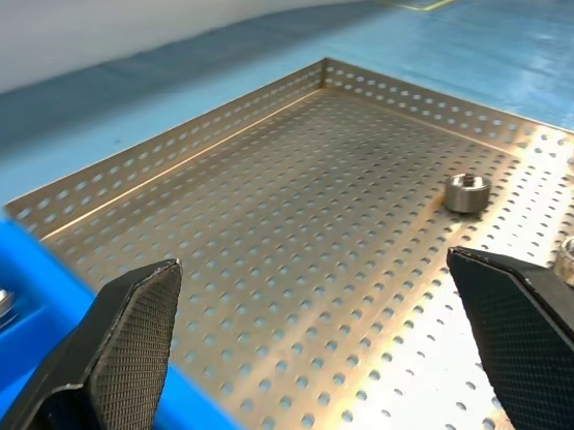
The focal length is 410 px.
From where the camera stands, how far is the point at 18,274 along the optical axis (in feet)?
0.715

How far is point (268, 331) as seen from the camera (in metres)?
0.255

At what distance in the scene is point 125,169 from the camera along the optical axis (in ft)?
1.132

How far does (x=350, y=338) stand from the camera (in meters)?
0.254

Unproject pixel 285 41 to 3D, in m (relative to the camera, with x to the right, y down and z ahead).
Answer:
(-0.002, -0.287, 0.671)

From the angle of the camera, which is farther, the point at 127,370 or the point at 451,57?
the point at 451,57

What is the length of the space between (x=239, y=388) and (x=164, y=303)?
152 mm

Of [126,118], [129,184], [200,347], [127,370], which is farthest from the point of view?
[126,118]

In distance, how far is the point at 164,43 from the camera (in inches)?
24.95

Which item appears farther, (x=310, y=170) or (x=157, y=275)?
(x=310, y=170)

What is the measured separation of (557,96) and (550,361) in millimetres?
635

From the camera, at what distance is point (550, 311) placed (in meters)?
0.070

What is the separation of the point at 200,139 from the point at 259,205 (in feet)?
0.338

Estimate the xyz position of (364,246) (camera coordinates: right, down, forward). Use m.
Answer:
(0.060, 0.024, 0.316)

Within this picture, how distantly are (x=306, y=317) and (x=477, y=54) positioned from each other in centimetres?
62.8

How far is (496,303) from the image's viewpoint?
0.279 feet

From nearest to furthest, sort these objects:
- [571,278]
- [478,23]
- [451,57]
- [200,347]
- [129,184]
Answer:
[200,347] → [571,278] → [129,184] → [451,57] → [478,23]

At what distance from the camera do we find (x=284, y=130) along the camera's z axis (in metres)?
0.437

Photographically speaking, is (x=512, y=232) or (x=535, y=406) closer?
(x=535, y=406)

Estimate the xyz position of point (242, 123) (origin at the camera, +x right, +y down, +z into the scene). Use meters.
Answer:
(-0.047, -0.097, 0.432)

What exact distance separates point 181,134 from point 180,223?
102mm

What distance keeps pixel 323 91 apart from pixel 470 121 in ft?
0.582

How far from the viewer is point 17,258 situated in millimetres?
220
